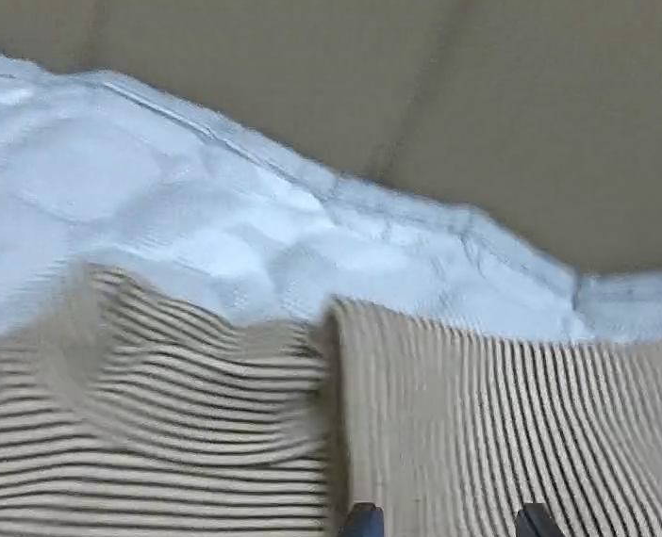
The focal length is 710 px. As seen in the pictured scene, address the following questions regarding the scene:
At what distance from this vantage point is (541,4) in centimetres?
30.6

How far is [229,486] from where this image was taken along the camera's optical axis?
166mm

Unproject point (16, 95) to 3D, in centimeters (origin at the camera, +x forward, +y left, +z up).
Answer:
(33.6, 16.5, 9.2)

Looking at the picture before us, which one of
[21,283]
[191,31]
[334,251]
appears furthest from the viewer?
[191,31]

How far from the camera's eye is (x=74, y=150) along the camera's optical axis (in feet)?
1.010

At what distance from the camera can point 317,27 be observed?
0.337 metres

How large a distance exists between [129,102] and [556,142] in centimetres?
21.6

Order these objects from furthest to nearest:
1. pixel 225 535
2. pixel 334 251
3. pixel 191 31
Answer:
pixel 191 31, pixel 334 251, pixel 225 535

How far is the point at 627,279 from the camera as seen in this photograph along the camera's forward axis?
1.110 feet

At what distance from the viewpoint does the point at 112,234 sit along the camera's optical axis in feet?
0.901

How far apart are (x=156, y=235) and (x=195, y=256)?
2.0cm

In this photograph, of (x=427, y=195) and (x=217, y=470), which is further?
(x=427, y=195)

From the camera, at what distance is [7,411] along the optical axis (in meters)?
0.165

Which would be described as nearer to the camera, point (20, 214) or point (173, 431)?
point (173, 431)

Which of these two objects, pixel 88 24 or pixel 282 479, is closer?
pixel 282 479

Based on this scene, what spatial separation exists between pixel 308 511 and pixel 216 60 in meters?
0.260

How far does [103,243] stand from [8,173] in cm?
6.3

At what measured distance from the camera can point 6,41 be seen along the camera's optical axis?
0.376 metres

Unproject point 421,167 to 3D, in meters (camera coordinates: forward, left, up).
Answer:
(0.357, -0.045, 0.052)

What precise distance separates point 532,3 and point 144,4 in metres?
0.197

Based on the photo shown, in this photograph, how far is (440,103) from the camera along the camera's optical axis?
1.113 ft

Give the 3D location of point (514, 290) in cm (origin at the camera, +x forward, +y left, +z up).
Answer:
(32.3, -8.5, -1.0)

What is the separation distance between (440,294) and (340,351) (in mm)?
115
